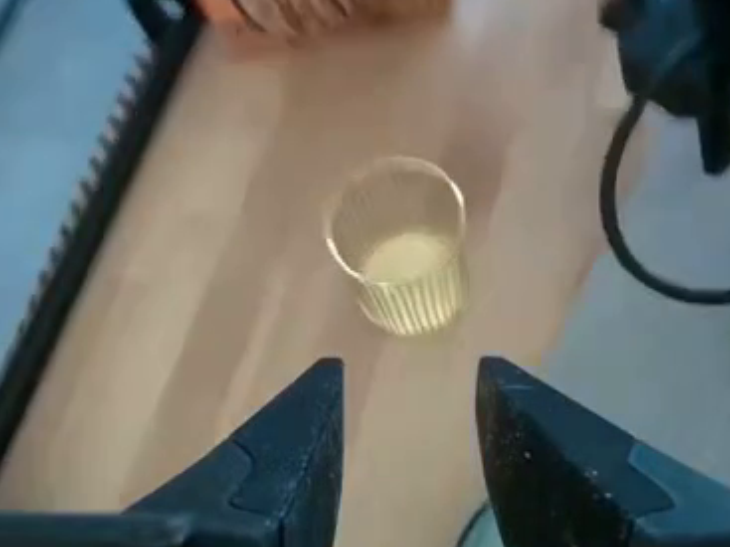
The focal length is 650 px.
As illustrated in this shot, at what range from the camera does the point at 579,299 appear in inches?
17.22

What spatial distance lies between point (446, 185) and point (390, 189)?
4.1cm

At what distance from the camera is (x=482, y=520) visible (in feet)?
1.297

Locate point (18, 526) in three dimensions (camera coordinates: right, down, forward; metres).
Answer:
(-0.019, 0.014, 0.035)

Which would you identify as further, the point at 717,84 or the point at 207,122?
the point at 207,122

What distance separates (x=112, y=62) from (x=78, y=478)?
60.40 inches

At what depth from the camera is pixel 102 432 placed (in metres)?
0.456

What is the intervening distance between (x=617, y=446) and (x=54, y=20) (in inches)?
82.78

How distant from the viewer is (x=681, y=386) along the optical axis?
407 millimetres

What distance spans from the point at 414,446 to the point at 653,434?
147mm

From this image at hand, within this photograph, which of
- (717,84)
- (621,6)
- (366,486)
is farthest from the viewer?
(366,486)

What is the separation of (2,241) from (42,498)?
129.2 centimetres

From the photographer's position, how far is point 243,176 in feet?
1.696

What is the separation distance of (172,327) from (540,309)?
0.872 ft

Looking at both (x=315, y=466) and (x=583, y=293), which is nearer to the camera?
(x=315, y=466)

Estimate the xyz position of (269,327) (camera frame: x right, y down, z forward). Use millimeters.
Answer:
(-70, 39, 466)

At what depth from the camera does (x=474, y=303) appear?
1.470ft

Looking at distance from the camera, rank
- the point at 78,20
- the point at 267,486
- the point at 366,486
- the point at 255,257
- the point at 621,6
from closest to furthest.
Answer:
the point at 267,486, the point at 621,6, the point at 366,486, the point at 255,257, the point at 78,20

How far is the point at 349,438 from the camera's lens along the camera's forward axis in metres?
0.428

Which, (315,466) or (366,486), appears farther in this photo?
(366,486)

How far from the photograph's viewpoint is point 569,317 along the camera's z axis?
0.434 meters

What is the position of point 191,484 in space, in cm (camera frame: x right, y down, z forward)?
(-1.7, 2.1, 6.3)

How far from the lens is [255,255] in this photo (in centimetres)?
48.9
